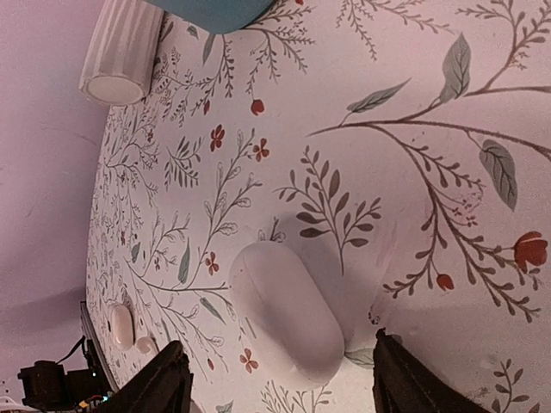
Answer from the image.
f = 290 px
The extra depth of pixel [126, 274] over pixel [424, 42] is 8.0 in.
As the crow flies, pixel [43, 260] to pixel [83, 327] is 7.2 in.
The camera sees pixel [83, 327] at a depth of 21.3 in.
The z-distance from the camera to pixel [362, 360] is 4.0 in.
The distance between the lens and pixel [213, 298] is 6.8 in.
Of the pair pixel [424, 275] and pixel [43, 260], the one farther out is pixel [43, 260].
